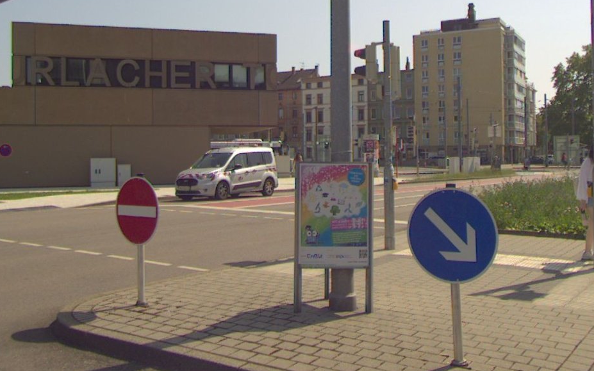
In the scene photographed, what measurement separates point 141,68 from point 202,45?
3250 mm

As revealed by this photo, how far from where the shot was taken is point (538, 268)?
823cm

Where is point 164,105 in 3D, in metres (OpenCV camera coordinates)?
(-6.64, -3.86, 31.31)

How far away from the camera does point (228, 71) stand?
3240 cm

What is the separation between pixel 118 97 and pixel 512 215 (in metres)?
22.7

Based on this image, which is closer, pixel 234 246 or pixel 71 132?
pixel 234 246

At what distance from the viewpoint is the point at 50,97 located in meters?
29.6

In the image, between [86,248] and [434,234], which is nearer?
[434,234]

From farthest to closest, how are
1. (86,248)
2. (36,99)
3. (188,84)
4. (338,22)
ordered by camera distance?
(188,84) → (36,99) → (86,248) → (338,22)

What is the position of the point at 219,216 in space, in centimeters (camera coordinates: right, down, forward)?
(-177, 65, 1437)

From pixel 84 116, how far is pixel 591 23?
2609 cm

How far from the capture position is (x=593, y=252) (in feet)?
27.4

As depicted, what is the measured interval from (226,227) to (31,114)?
67.7 ft

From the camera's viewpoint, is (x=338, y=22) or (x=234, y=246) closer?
(x=338, y=22)

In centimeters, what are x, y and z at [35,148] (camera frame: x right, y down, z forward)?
(-1236, -166, 2963)

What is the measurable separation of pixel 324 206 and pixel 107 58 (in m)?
27.5

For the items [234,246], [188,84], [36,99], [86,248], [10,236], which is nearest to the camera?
[86,248]

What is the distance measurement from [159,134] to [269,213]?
17717 millimetres

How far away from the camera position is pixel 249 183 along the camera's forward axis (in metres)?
23.0

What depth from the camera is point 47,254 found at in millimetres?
9099

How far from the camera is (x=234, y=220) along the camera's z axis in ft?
45.1

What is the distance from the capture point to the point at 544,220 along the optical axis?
11973 millimetres

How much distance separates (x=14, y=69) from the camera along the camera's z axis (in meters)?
29.1
